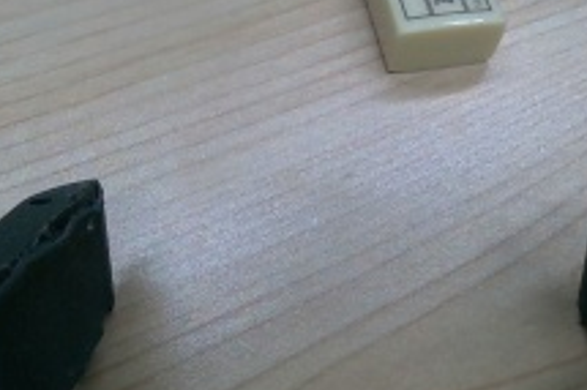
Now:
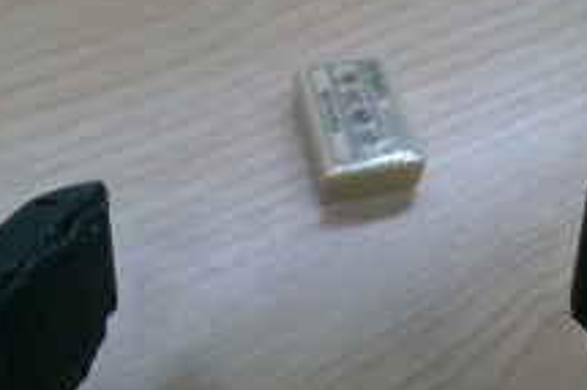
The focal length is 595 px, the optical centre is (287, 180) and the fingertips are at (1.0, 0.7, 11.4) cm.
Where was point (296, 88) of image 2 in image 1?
out of view
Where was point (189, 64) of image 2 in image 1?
out of view
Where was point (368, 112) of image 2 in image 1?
out of view
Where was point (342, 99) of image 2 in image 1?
out of view
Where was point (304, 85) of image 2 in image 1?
out of view
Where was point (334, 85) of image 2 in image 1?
out of view
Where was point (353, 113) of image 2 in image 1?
out of view
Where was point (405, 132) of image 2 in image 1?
out of view
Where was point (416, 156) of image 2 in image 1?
[496, 19]
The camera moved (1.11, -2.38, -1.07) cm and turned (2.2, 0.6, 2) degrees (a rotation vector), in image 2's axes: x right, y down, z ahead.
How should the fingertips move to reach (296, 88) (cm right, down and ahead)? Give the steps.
Same point in image 1: out of view, so can't triangulate
Estimated depth: about 14.4 cm
Right of the camera = (x - centre x) * depth / focal length = (296 - 287) * 14.4 / 595 = 0.2 cm
Down from the camera = (y - centre y) * depth / focal length = (88 - 180) * 14.4 / 595 = -2.2 cm
From the fingertips = (right, down, depth) - fingertips = (0.2, -2.2, 14.4) - (1.0, 0.7, 11.4) = (-0.8, -2.9, 3.0) cm
Between the fingers? no
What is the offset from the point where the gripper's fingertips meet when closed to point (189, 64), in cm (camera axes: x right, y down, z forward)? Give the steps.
Same point in image 1: out of view, so can't triangulate
Estimated depth: about 15.9 cm
Right of the camera = (x - centre x) * depth / focal length = (189 - 287) * 15.9 / 595 = -2.6 cm
Down from the camera = (y - centre y) * depth / focal length = (64 - 180) * 15.9 / 595 = -3.1 cm
From the fingertips = (right, down, depth) - fingertips = (-2.6, -3.1, 15.9) - (1.0, 0.7, 11.4) = (-3.6, -3.8, 4.5) cm
Between the fingers? no
